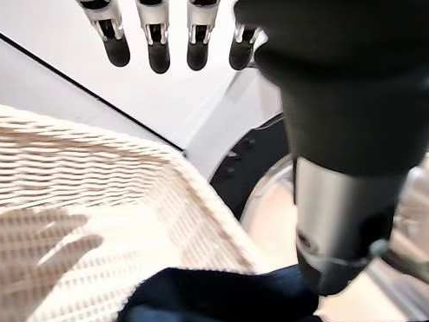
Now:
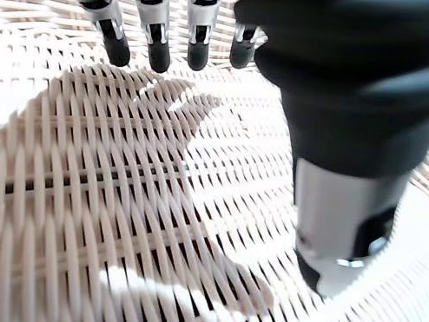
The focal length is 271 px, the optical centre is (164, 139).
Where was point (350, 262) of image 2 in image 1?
on the gripper
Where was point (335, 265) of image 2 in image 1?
on the gripper
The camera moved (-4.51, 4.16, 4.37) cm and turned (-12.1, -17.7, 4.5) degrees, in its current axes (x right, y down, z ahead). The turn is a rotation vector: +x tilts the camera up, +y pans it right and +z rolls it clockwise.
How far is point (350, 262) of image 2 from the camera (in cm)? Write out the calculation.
Match in image 1: it moves with the camera, so can't triangulate
Depth ~ 7.5 cm
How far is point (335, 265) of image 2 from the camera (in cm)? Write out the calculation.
Match in image 1: it moves with the camera, so can't triangulate
Depth ~ 7.7 cm
